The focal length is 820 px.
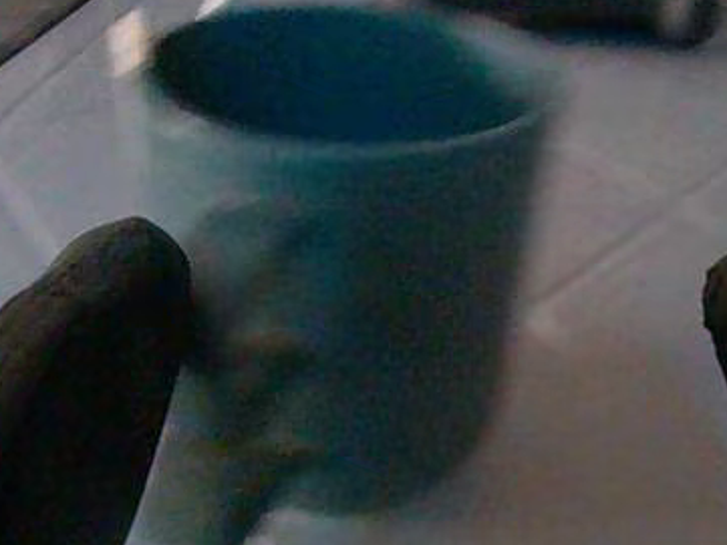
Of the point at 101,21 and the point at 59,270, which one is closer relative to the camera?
the point at 59,270

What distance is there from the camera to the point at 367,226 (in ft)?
0.354

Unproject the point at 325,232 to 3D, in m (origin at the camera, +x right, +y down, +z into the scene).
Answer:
(-0.005, -0.005, 0.107)

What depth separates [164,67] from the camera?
14.2cm

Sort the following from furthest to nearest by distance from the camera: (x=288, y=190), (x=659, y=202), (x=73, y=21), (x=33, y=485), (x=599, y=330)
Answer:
(x=73, y=21), (x=659, y=202), (x=599, y=330), (x=288, y=190), (x=33, y=485)

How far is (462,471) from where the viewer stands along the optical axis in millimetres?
178

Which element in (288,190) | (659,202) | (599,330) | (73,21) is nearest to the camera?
(288,190)

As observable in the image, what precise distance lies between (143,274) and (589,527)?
11.7 cm

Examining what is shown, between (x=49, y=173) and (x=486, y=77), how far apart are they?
0.662ft

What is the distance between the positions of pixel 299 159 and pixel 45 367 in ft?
0.147

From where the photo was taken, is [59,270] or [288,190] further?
[288,190]

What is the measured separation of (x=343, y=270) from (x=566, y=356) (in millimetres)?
120

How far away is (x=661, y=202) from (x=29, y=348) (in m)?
0.265

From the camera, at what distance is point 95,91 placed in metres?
0.374

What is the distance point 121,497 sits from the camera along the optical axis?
0.083 metres

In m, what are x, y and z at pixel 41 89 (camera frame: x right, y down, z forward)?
(-0.150, -0.085, 0.376)

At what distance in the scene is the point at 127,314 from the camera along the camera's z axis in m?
0.081

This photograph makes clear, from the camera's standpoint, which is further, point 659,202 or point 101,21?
point 101,21

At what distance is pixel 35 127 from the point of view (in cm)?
34.1

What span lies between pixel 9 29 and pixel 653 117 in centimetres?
34.6

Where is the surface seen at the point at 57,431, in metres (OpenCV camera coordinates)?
(-0.026, 0.013, 0.070)

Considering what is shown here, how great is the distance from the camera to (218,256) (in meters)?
0.108

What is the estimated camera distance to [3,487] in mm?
64
